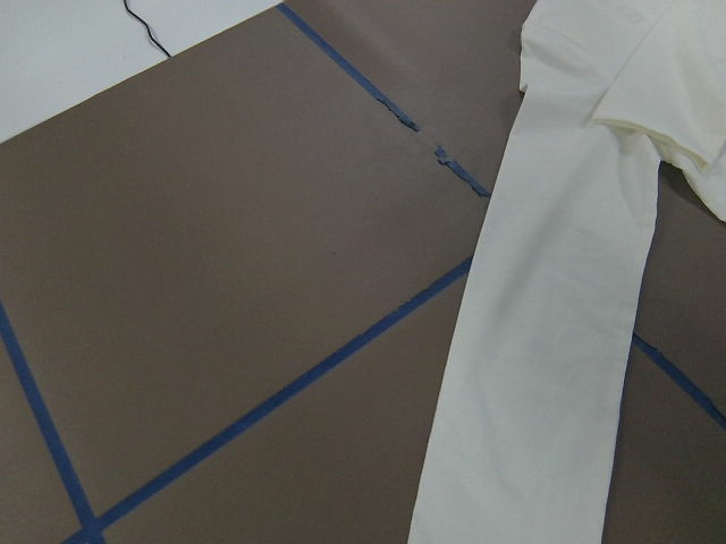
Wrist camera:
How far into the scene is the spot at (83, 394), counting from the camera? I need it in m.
0.411 metres.
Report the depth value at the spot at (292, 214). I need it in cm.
48.0 centimetres.
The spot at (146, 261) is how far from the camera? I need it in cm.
46.4 centimetres.
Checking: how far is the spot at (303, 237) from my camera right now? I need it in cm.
46.8 centimetres.
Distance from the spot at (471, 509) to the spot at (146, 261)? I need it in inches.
13.1 inches.
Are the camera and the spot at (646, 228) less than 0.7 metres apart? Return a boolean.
True
